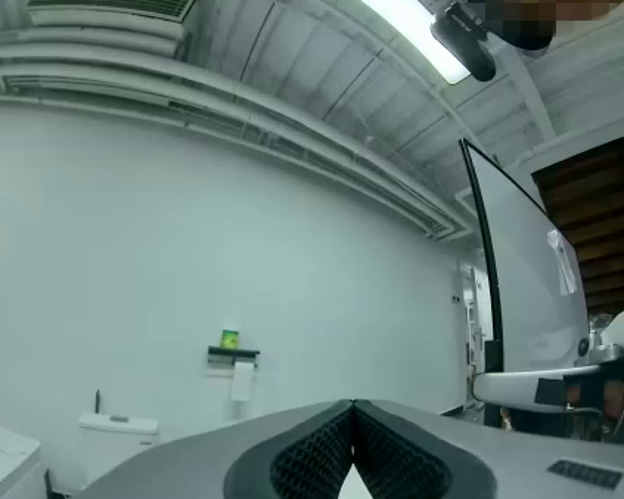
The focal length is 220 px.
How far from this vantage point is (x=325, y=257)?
5.850 ft

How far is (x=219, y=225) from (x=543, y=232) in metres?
1.771

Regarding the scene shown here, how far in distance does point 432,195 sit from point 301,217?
1251mm

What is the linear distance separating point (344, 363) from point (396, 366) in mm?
586

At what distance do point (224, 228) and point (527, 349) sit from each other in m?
1.636

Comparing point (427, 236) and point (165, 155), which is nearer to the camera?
point (165, 155)

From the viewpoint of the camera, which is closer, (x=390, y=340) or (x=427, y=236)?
(x=390, y=340)

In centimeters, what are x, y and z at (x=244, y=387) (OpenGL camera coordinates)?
(-41.0, -75.7, -110.2)

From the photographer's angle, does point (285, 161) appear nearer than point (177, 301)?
No

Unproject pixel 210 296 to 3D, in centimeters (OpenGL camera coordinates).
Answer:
(-62.3, -26.4, -130.5)

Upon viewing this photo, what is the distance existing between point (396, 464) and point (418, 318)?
2.365m

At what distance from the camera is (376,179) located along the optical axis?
6.188ft

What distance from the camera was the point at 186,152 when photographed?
1549 millimetres

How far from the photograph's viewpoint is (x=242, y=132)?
5.592 ft

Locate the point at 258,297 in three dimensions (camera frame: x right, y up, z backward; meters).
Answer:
(-0.352, -0.305, -1.437)

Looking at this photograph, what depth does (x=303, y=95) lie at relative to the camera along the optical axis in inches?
66.33

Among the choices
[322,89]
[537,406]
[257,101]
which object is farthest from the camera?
[322,89]

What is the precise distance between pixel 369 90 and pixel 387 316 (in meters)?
1.898

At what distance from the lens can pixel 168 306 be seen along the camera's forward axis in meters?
1.179

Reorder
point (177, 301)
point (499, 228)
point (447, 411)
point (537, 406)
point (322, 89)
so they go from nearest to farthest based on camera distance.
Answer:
point (537, 406)
point (499, 228)
point (177, 301)
point (322, 89)
point (447, 411)

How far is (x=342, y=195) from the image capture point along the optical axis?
212.1 cm

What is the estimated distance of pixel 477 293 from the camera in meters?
2.615

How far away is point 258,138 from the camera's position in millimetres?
1796
